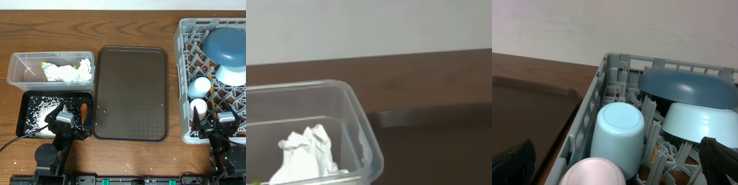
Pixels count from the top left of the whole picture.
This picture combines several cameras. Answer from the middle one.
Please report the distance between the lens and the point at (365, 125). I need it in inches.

The camera is 11.1 in from the point at (365, 125).

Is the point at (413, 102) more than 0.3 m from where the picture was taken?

Yep.

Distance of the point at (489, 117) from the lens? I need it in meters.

It's 0.478 m away.

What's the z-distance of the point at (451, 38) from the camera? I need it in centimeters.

Somewhere near 66.2 cm.

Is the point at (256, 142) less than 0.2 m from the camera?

Nope.

